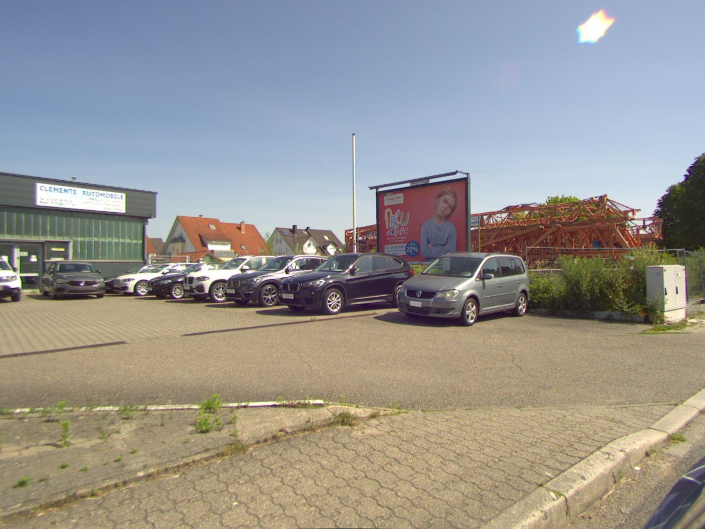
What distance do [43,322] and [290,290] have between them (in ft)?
18.3

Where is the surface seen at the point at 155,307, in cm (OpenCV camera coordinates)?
(-582, 123, 1281)

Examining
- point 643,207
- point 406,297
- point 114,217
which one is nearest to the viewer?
point 406,297

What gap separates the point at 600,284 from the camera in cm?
1158

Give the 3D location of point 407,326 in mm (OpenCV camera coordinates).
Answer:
(1170, 1257, 9253)

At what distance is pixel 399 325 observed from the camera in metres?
9.34

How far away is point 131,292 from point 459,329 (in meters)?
16.5

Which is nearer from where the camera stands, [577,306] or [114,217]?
[577,306]

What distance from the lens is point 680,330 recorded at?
9.47 meters

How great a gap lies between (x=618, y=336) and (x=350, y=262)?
6458 mm

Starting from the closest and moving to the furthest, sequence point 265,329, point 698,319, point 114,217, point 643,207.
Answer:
1. point 265,329
2. point 698,319
3. point 643,207
4. point 114,217

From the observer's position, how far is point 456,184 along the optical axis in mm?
14448

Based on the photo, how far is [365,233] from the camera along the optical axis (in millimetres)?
25665

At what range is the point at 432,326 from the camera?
9385 millimetres

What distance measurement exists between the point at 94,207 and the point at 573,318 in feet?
73.1

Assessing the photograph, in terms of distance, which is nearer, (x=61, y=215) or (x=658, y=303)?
(x=658, y=303)

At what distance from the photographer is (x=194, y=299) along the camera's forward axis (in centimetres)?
1589

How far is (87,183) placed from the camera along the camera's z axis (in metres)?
22.0

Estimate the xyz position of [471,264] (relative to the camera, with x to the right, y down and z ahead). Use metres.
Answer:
(3.43, 0.00, 12.65)

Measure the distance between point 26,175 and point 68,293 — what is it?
749cm

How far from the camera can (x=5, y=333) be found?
8243mm

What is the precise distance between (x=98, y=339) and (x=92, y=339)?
0.12m
